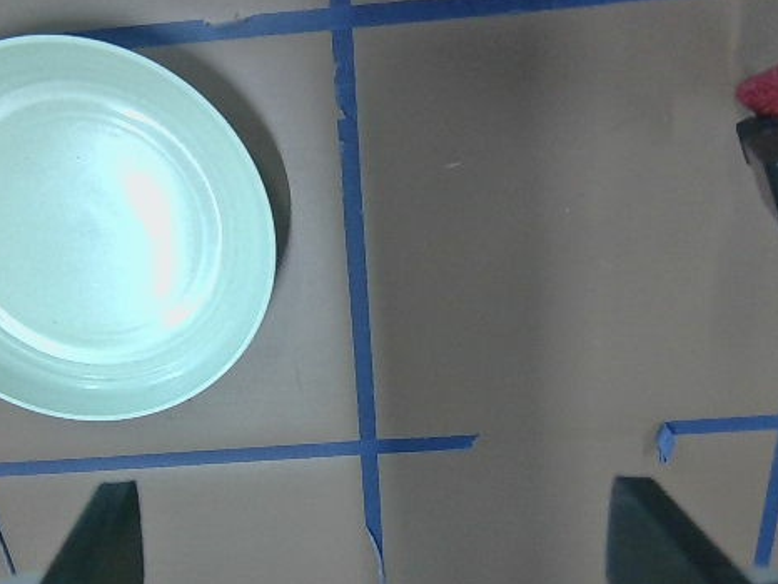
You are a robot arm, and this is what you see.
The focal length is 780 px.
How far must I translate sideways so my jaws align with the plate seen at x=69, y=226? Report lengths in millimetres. For the plate seen at x=69, y=226: 142 mm to the left.
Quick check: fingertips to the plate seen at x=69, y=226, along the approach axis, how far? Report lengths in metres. The plate seen at x=69, y=226: 0.244 m.
